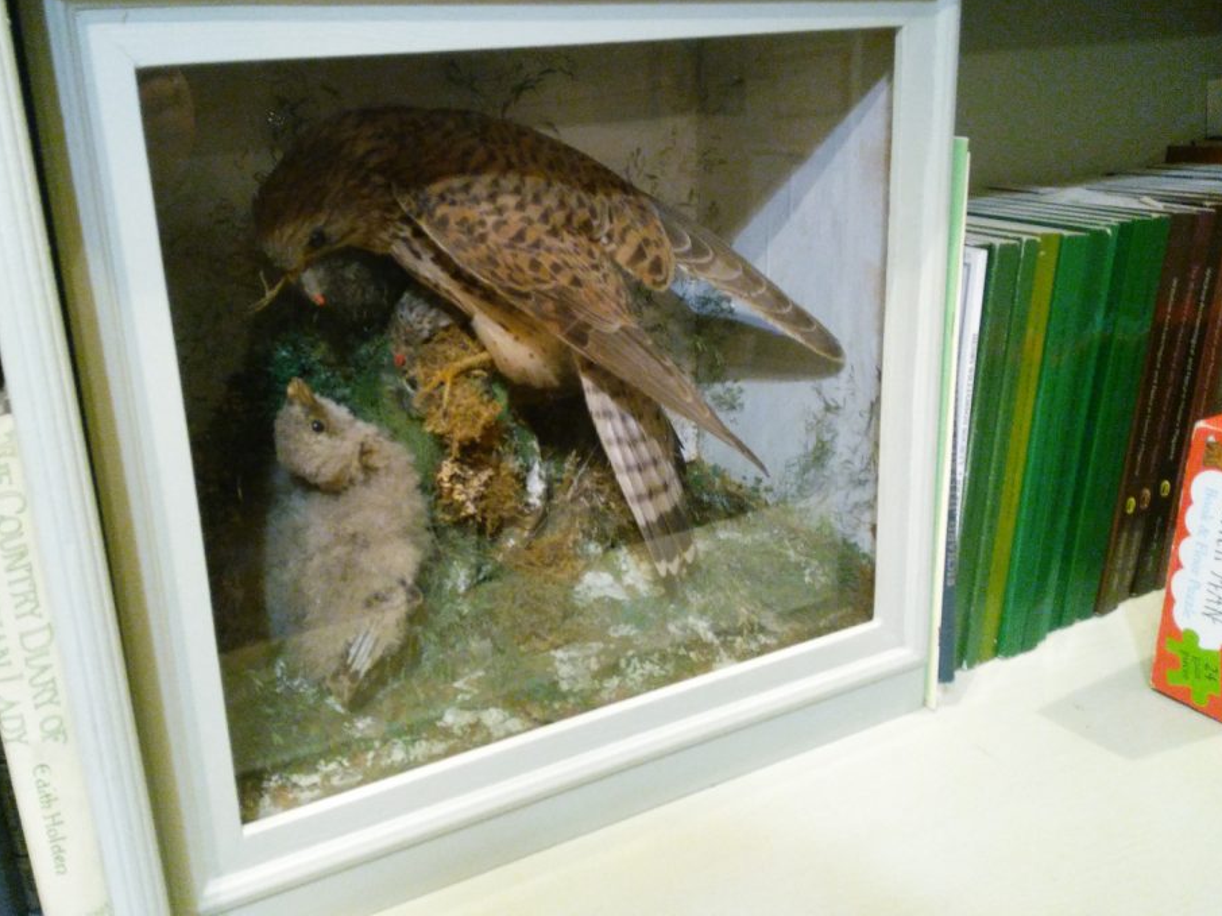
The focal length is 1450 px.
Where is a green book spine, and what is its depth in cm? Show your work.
Location: (1045, 441)
Opposite edges: (1008, 652), (1074, 234)
Apparent size = sqrt((1074 - 1008)^2 + (652 - 234)^2) = 423 px
Actual size ≈ 24.7 cm
Depth = focal length * actual size / apparent size = 1450 * 24.7 / 423 = 84.7 cm
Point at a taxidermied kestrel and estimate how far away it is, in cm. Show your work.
Location: (528, 269)
Opposite edges: (316, 127), (760, 463)
Apparent size = sqrt((760 - 316)^2 + (463 - 127)^2) = 557 px
Actual size ≈ 28.2 cm
Depth = focal length * actual size / apparent size = 1450 * 28.2 / 557 = 73.4 cm
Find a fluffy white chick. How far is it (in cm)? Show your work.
Location: (343, 540)
Opposite edges: (335, 402), (348, 700)
Apparent size = sqrt((348 - 335)^2 + (700 - 402)^2) = 298 px
Actual size ≈ 14.6 cm
Depth = focal length * actual size / apparent size = 1450 * 14.6 / 298 = 71.0 cm
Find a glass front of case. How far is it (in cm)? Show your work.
Location: (519, 377)
Opposite edges: (221, 652), (894, 39)
Apparent size = sqrt((894 - 221)^2 + (652 - 39)^2) = 910 px
Actual size ≈ 46.2 cm
Depth = focal length * actual size / apparent size = 1450 * 46.2 / 910 = 73.6 cm
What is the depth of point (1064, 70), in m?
1.048
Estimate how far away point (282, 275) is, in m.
0.680
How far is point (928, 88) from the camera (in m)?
0.729
